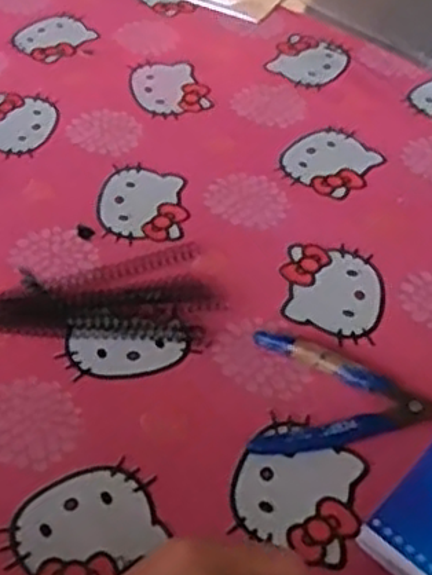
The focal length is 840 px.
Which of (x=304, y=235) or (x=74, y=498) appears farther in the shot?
(x=304, y=235)

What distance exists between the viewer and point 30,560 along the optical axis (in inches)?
19.08

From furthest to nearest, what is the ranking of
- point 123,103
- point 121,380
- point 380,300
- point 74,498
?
1. point 123,103
2. point 380,300
3. point 121,380
4. point 74,498

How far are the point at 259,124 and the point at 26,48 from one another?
265mm

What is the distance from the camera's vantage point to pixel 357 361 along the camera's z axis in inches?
22.91

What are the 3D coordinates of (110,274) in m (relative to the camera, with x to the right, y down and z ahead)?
(-0.078, -0.010, 0.616)

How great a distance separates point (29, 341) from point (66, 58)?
361 mm

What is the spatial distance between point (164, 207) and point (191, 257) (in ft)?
0.198

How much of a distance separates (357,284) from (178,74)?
0.296 meters

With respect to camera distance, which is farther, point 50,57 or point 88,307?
point 50,57

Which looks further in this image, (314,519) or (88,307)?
(88,307)

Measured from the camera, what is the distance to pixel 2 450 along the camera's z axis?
1.723 ft

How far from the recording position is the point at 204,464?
1.737 feet

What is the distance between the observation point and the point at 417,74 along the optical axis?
81.6cm

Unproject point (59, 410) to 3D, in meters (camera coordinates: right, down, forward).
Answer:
(-0.101, 0.078, 0.547)

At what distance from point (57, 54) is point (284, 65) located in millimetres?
229

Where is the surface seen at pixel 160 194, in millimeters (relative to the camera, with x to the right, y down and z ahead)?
(-46, -76, 681)

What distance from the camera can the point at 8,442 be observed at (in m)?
0.529

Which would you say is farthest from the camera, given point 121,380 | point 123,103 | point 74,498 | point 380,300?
point 123,103

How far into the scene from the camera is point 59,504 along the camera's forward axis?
50.6 cm

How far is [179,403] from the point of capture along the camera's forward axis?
1.830ft

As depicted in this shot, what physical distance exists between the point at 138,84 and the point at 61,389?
347 mm

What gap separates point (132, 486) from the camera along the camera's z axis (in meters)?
0.518
